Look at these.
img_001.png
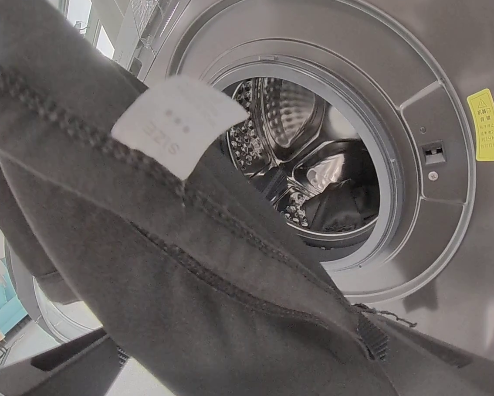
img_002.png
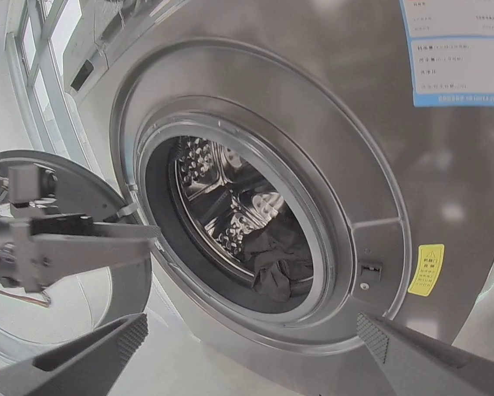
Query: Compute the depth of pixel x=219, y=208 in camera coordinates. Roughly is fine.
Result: 602 millimetres.
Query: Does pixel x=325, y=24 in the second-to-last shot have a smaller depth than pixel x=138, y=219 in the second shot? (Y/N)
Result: Y.
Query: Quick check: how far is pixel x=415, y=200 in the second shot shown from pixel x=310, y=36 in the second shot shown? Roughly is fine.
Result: 124 millimetres.
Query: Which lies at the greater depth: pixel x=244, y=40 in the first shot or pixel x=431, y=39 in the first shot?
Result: Pixel x=244, y=40 in the first shot.
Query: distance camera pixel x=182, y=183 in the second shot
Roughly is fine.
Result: 430 millimetres.
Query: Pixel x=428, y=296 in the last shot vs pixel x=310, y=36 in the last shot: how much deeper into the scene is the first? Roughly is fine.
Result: 29 millimetres.
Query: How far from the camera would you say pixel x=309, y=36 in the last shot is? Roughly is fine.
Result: 117 millimetres.
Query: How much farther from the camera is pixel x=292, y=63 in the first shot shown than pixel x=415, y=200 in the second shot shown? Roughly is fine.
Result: 66 millimetres.
